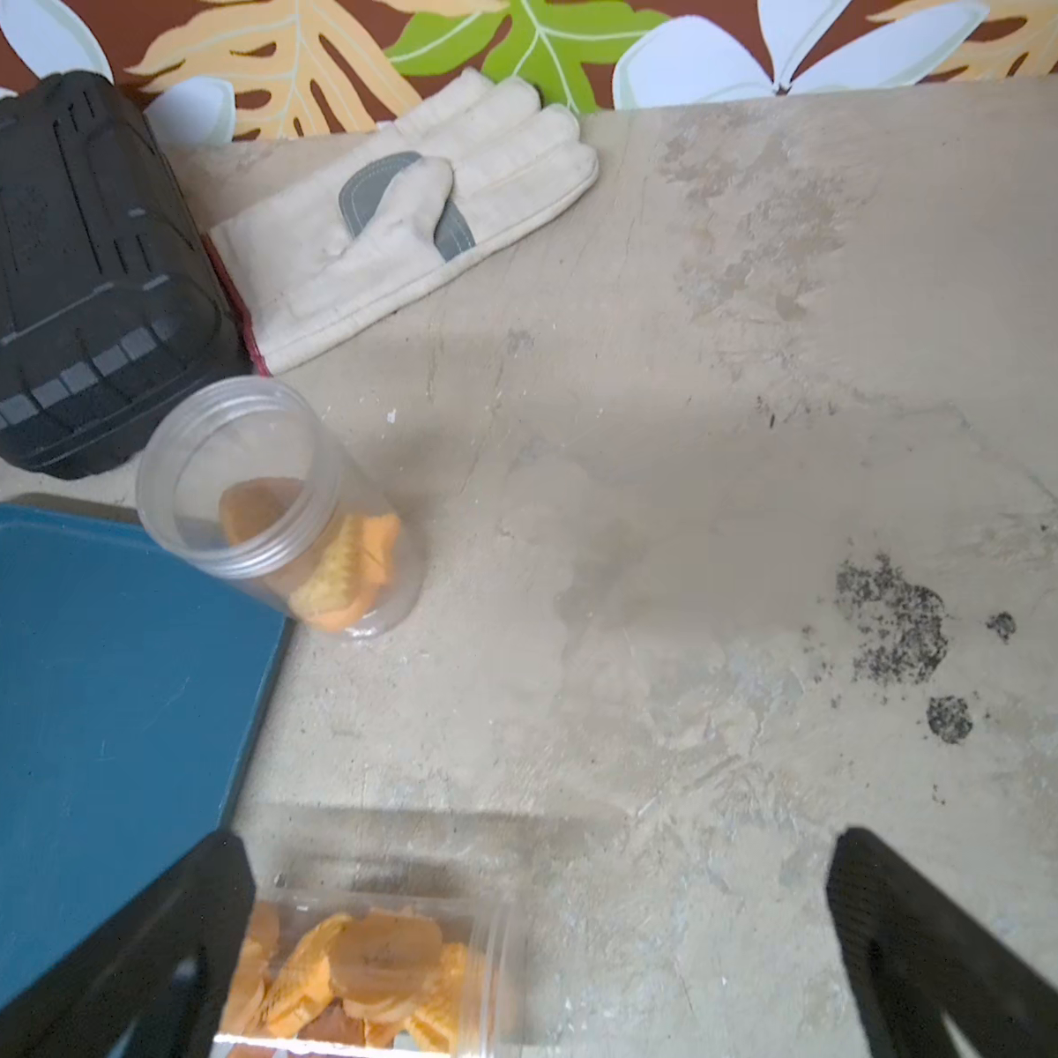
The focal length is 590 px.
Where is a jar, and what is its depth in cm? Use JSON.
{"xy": [253, 497], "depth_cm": 22.1}
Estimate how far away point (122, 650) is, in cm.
30.9
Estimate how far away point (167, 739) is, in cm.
28.9
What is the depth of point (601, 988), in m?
0.238
